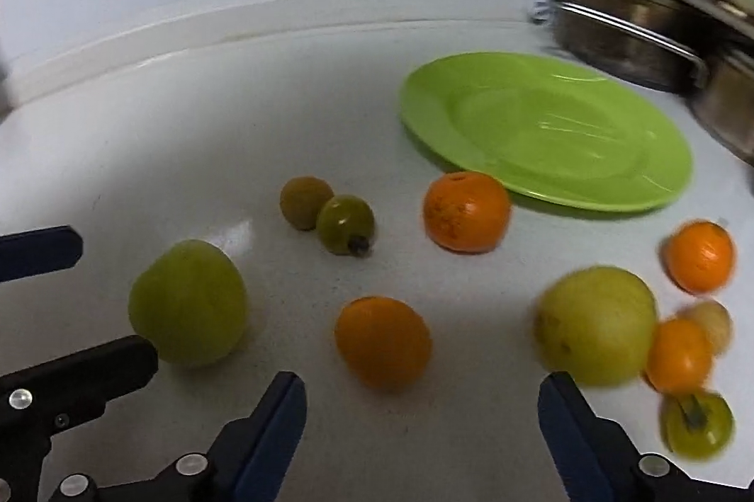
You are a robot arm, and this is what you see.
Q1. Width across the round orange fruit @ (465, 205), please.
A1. Approximately 4.1 centimetres.

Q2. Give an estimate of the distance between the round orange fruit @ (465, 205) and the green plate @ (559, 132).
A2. roughly 15.3 centimetres

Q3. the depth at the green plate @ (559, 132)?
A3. About 30.4 centimetres from the camera.

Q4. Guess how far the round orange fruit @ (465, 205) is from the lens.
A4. About 19.6 centimetres from the camera.

